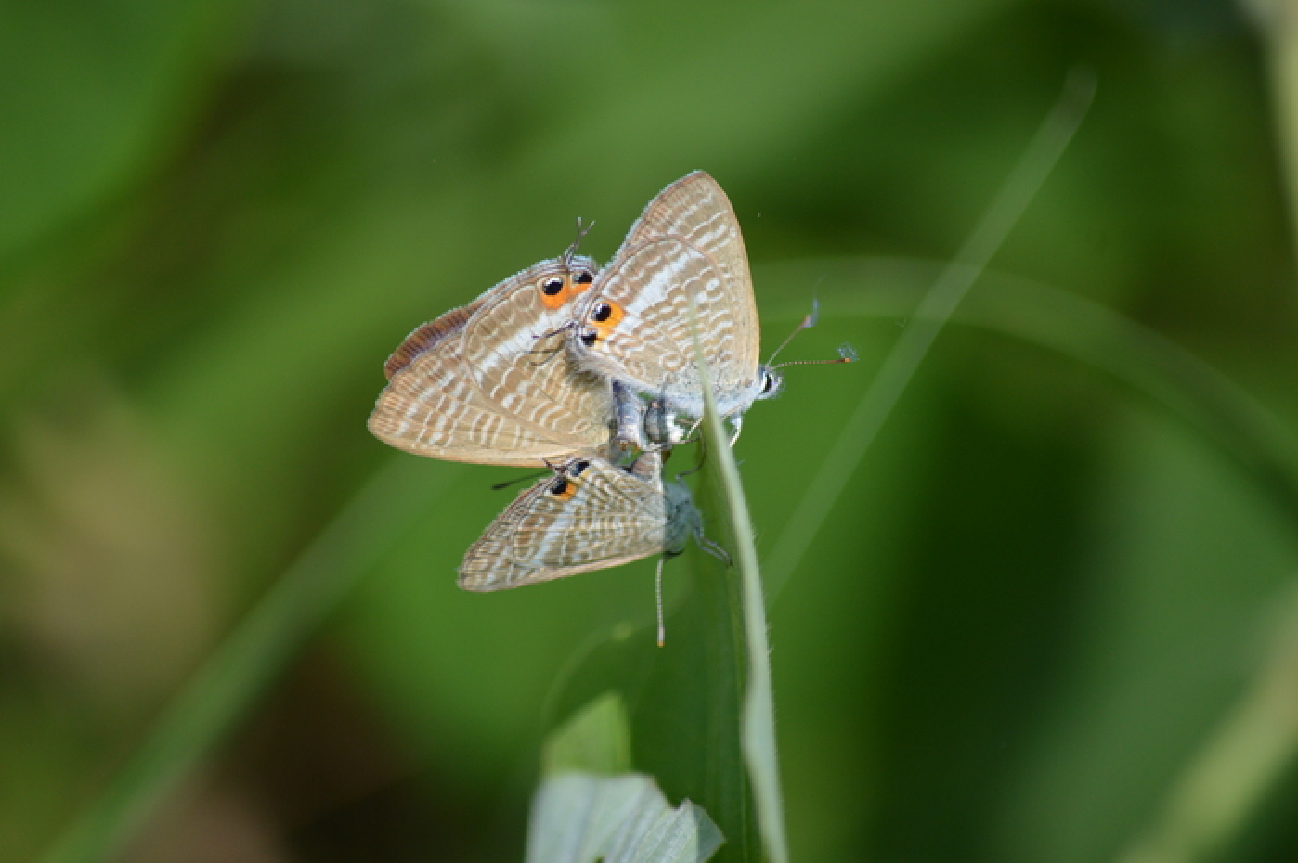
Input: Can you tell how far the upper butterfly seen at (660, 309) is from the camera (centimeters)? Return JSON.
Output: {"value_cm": 7.3}
